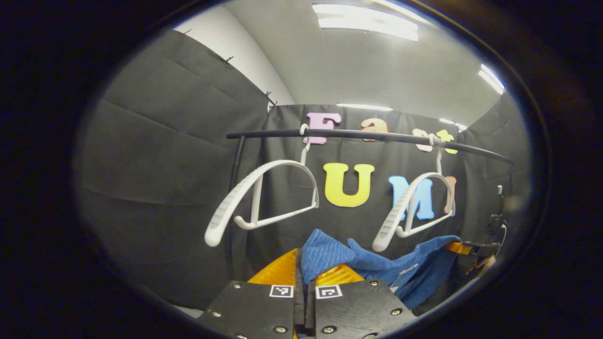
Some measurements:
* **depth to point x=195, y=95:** 62.1 cm
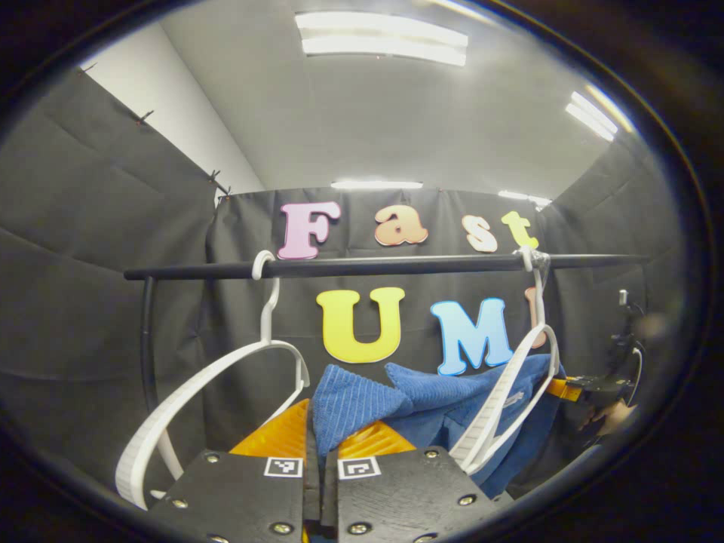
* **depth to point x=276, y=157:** 234.8 cm
